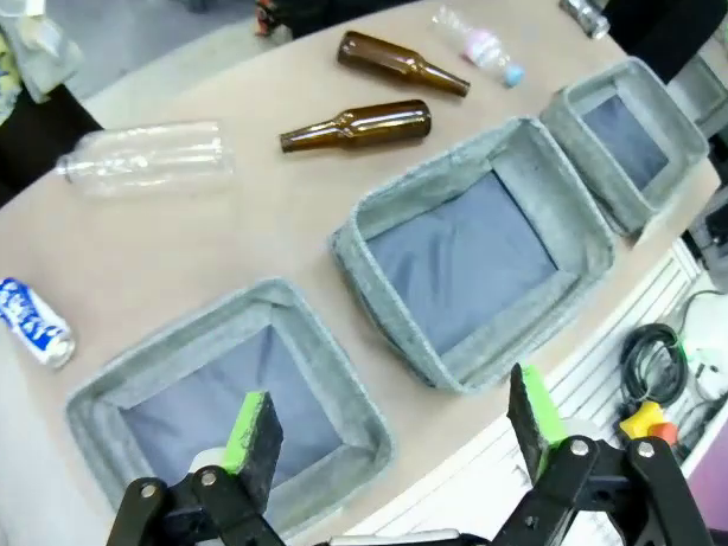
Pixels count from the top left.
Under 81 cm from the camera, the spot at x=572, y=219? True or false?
True
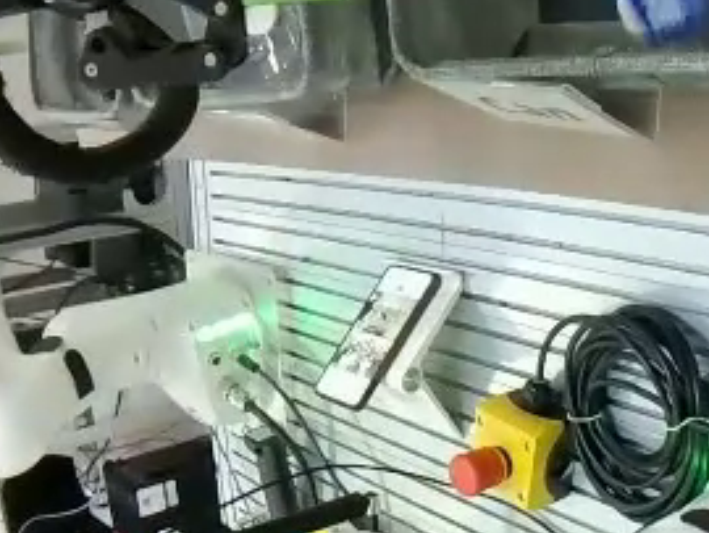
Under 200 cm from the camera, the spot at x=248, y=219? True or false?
True
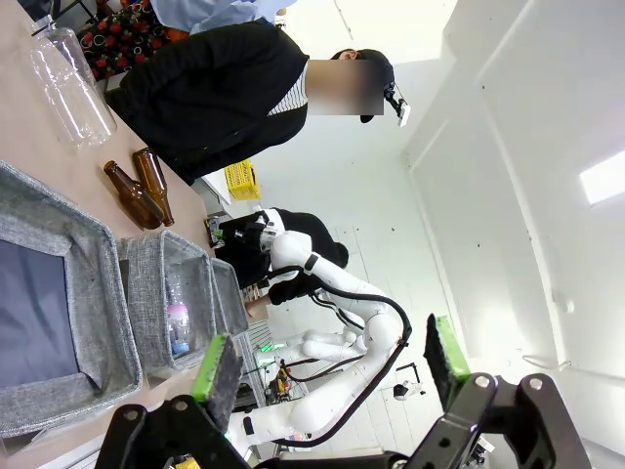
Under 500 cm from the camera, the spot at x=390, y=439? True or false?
True
